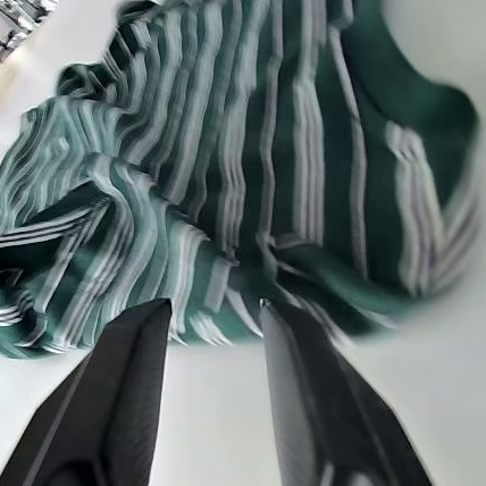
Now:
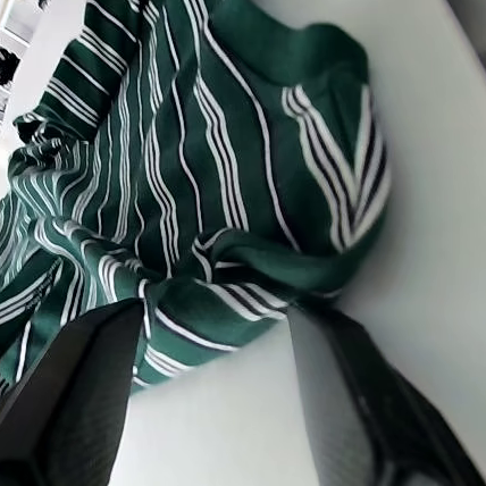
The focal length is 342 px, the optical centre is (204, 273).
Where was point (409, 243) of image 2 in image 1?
[467, 314]
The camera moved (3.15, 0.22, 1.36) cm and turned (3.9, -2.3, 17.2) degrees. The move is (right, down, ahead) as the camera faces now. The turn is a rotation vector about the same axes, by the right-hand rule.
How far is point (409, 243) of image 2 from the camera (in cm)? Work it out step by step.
Match in image 1: (467, 314)
Lens distortion: small
Without the rotation = (467, 314) rotated by (-3.9, 2.3, -17.2) degrees = (494, 254)
Parallax in x = 494 - 409 = 85 px
Pixels from centre = 494 - 204 = 290 px
Depth = (focal length * move right - pixels from centre * move ahead) / parallax = (342 * 3.15 - 290 * 1.36) / 85 = (1077.3 - 394.4) / 85 = 682.9 / 85 = 8.0 cm
